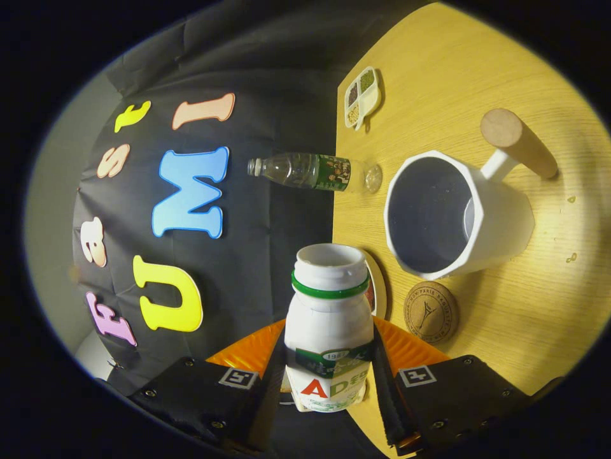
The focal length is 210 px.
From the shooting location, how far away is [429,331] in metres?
0.193

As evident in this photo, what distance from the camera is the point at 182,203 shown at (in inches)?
25.30

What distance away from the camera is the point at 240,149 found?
26.48 inches

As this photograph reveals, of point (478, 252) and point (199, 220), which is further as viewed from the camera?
point (199, 220)

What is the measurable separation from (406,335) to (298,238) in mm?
576

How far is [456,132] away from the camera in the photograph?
0.179 metres

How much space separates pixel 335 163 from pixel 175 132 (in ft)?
2.457

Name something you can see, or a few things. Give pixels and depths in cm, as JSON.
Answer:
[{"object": "bottle", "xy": [329, 331], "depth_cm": 9.5}]

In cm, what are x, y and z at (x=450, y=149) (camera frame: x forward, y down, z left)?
(19.4, -11.8, -17.5)

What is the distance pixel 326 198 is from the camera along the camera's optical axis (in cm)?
68.6

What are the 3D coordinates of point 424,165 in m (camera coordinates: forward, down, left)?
(0.118, -0.051, -0.078)

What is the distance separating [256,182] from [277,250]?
0.876ft

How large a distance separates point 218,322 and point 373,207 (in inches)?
25.60

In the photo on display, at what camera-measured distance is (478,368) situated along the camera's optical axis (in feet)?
0.143

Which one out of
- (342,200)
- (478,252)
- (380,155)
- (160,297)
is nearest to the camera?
(478,252)

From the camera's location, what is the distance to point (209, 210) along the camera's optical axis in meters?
0.651

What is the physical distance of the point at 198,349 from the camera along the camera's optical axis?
1.943 feet

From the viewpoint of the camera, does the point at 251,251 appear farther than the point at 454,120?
Yes
